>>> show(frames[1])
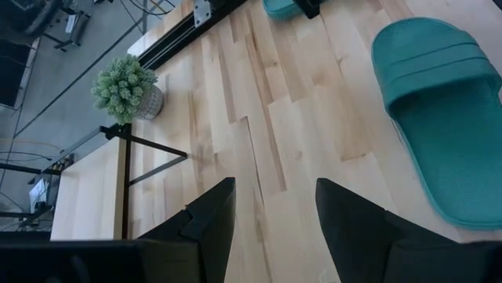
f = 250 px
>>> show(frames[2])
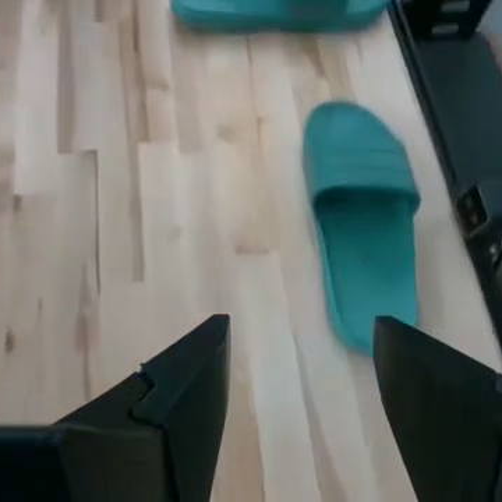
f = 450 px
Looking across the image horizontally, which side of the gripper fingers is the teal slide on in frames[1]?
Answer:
Right.
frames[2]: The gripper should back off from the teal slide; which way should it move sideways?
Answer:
Left.
